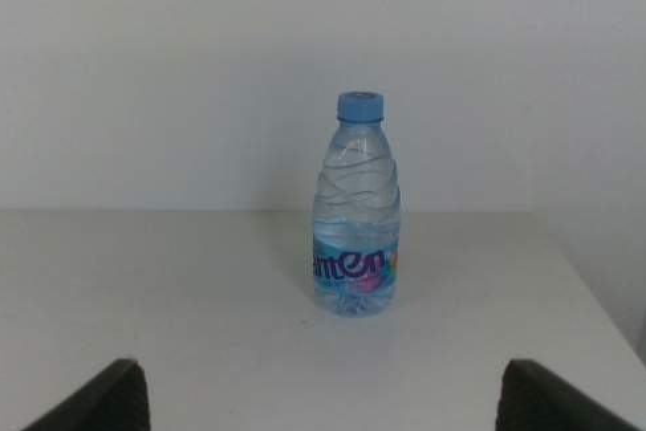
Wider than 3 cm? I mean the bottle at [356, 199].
yes

